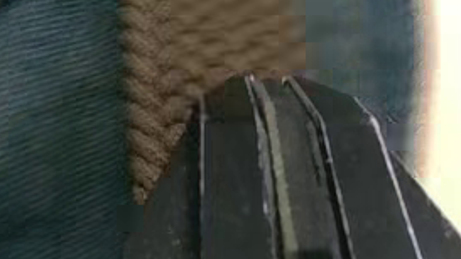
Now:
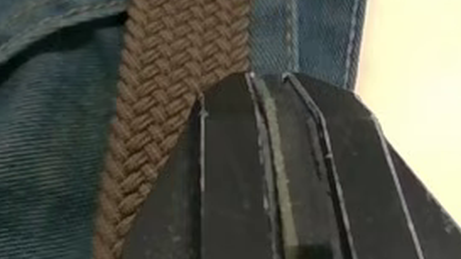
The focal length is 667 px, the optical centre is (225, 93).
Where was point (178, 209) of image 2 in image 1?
on the gripper
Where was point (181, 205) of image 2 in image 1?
on the gripper
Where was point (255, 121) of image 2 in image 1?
on the gripper
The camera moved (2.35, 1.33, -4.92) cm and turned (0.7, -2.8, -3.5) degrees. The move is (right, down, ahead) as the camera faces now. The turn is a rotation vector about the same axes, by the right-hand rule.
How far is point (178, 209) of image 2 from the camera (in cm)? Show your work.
Same point in image 1: it moves with the camera, so can't triangulate
Estimated depth ≈ 6.5 cm
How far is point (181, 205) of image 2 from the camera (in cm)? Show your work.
Same point in image 1: it moves with the camera, so can't triangulate
Estimated depth ≈ 6.5 cm
